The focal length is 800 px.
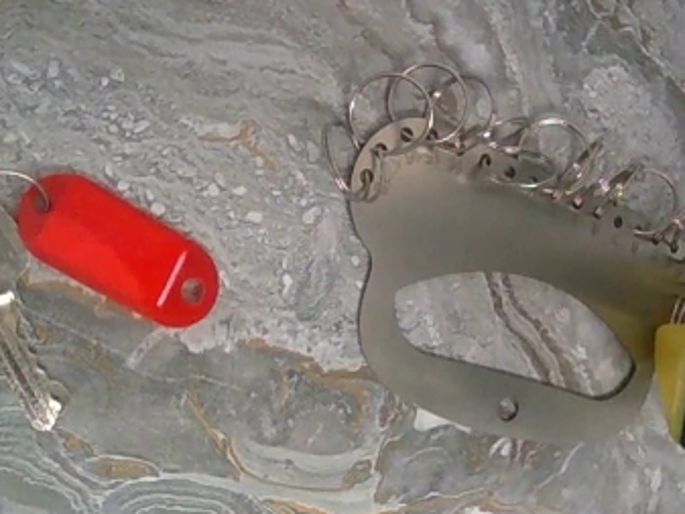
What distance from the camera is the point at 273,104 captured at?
8.26 inches

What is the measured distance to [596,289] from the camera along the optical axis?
0.875 feet

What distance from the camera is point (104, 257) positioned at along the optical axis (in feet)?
0.611

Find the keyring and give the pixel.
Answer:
(452, 222)

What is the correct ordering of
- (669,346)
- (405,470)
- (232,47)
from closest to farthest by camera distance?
1. (232,47)
2. (405,470)
3. (669,346)

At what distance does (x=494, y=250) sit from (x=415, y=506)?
81mm

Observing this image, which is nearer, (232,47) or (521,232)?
(232,47)

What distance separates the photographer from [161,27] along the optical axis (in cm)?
19.6

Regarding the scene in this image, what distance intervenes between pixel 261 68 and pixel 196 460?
0.330ft

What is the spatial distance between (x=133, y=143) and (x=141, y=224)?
0.77 inches

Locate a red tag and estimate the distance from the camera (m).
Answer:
(122, 250), 0.188 m

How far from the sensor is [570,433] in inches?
10.38

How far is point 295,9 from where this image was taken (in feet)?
0.694

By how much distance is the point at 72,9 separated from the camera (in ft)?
0.611

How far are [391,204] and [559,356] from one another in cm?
8.3

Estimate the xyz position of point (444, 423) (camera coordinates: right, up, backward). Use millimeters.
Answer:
(31, -50, -239)

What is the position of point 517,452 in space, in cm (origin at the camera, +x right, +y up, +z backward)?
(5.7, -6.3, -25.3)

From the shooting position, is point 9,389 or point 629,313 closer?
point 9,389

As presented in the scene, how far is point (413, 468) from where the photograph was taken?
0.770ft
